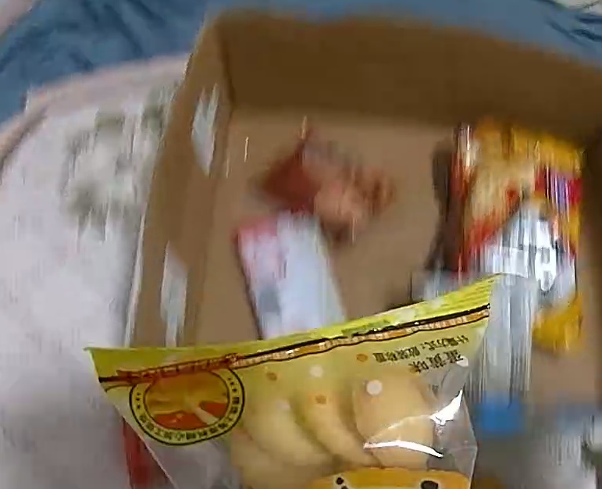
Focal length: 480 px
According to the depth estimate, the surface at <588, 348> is 29.7 centimeters from the camera.
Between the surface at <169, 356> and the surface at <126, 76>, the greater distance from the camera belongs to the surface at <126, 76>.
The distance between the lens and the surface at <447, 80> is 35.7 centimeters.
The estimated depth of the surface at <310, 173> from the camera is 37.1 centimeters.
